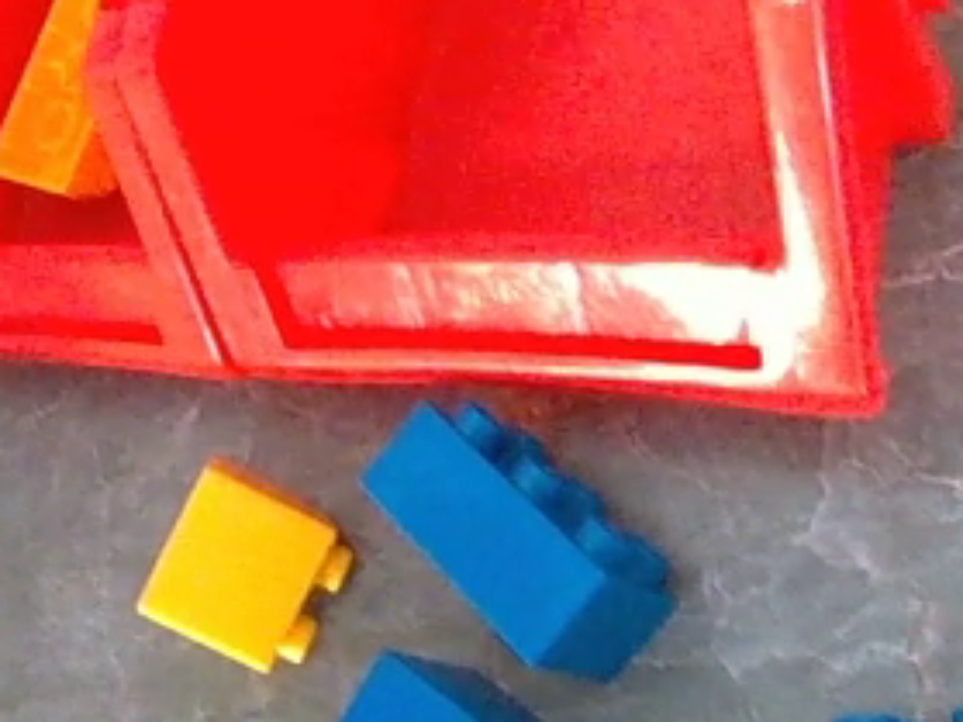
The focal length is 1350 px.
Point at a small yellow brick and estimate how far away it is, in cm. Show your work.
Position in the image: (243, 557)
Endpoints: (211, 648), (285, 500)
Size in the image = √((285 − 211)² + (648 − 500)²) = 165 px
Actual size ≈ 3.3 cm
Depth = focal length × actual size / size in the image = 1350 × 3.3 / 165 = 27.0 cm
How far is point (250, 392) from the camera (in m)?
0.304
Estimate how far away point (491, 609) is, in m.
0.220
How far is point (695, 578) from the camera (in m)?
0.233
